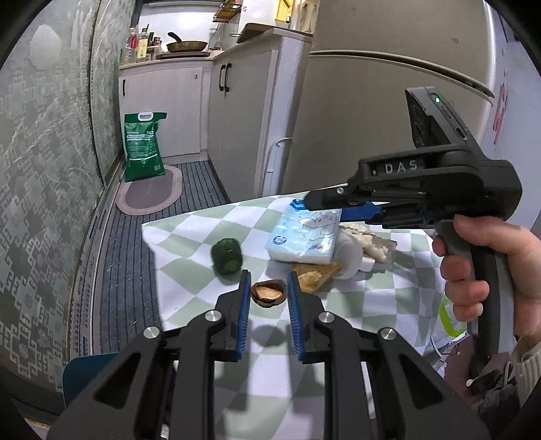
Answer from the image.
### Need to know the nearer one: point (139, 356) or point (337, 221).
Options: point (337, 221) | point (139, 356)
point (139, 356)

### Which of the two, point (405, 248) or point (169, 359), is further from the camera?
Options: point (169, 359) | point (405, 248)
point (405, 248)

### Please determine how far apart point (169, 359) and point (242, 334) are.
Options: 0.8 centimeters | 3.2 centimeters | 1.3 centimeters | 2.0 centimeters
3.2 centimeters

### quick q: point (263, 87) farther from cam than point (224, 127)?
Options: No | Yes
No

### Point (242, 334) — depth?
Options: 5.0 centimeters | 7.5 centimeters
7.5 centimeters

